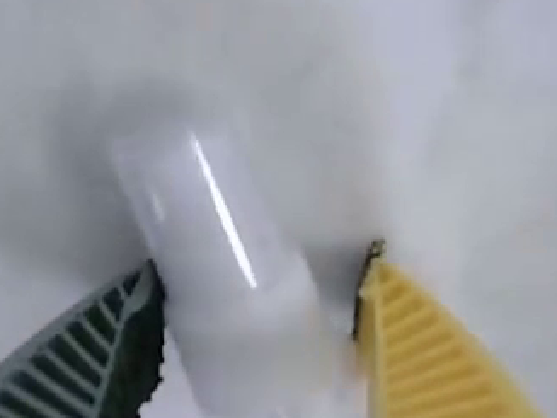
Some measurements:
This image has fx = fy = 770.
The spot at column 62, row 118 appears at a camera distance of 126 mm.
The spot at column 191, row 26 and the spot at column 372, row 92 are 31 mm apart.
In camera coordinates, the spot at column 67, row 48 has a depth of 120 mm.
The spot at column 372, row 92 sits 127 mm from the camera.
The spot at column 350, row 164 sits 133 mm from the camera.
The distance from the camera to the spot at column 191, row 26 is 120 mm.
